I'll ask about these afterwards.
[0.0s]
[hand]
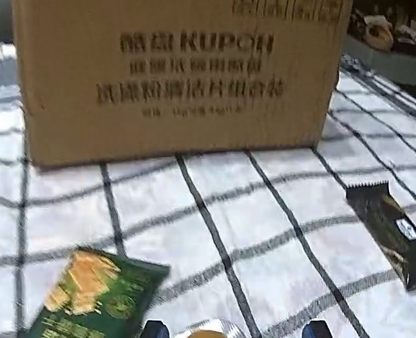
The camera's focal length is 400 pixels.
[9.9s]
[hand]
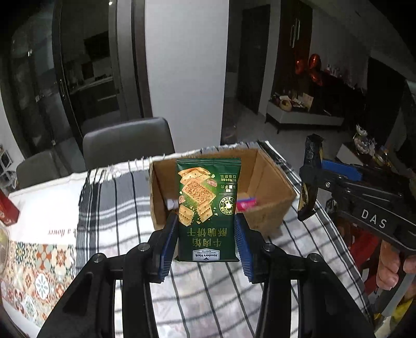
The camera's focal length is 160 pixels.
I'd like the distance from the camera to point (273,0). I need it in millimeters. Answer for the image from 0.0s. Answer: About 245mm.
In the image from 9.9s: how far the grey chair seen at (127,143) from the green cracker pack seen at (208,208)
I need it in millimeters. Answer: roughly 531mm
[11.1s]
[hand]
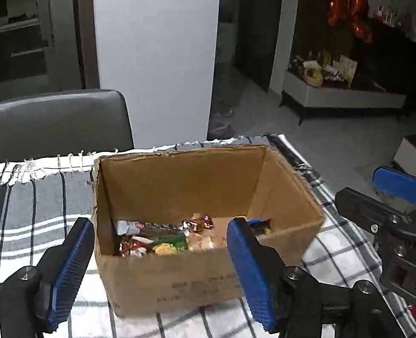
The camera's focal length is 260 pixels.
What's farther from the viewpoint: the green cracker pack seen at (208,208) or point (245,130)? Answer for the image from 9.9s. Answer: The farther one is point (245,130).
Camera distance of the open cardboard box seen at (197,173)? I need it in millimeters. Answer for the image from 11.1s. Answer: Close to 349mm.
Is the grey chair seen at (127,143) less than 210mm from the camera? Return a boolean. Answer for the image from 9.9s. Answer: false
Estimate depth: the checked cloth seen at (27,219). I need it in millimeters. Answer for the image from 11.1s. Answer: It's 368mm away.
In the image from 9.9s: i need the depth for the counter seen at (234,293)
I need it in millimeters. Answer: Looks like 251mm.
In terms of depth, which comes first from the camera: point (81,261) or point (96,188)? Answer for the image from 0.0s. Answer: Point (81,261) is closest.
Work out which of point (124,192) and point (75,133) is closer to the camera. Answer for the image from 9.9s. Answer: point (124,192)
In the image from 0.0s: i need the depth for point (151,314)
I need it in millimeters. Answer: That's 185mm.
